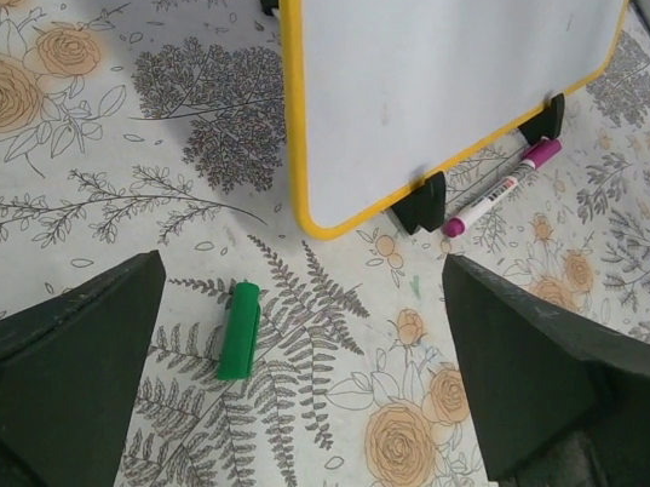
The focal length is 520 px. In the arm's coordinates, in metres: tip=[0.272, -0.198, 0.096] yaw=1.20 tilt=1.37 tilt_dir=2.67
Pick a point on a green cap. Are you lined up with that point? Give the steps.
Green cap: pixel (242, 322)
Spot straight below the gripper: (209, 331)
Error right in the image ≈ 0.011 m
Error up in the image ≈ 0.002 m
Image right, in the arm's axes = (cos(yaw), sin(yaw)) = (cos(1.20), sin(1.20)) = (0.362, 0.932)
Image up, in the arm's axes = (-sin(yaw), cos(yaw)) = (-0.932, 0.362)
Move = error right * image right + error up * image up = 0.011 * (0.362, 0.932) + 0.002 * (-0.932, 0.362) = (0.002, 0.011) m
New position = tip + move = (0.272, -0.198) + (0.002, 0.011) = (0.274, -0.187) m
Length of the move = sqrt(0.002^2 + 0.011^2) = 0.011 m
Lined up (within 0.02 m)? 0.011 < 0.02, so yes
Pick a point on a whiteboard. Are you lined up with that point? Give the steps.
Whiteboard: pixel (453, 3)
Spot straight below the gripper: (209, 331)
Error right in the image ≈ 0.075 m
Error up in the image ≈ 0.139 m
Image right, in the arm's axes = (cos(yaw), sin(yaw)) = (cos(1.20), sin(1.20)) = (0.362, 0.932)
Image up, in the arm's axes = (-sin(yaw), cos(yaw)) = (-0.932, 0.362)
Move = error right * image right + error up * image up = 0.075 * (0.362, 0.932) + 0.139 * (-0.932, 0.362) = (-0.102, 0.120) m
New position = tip + move = (0.272, -0.198) + (-0.102, 0.120) = (0.170, -0.078) m
Length of the move = sqrt((-0.102)^2 + 0.120^2) = 0.157 m
Lined up (within 0.02 m)? 0.157 >= 0.02, so no
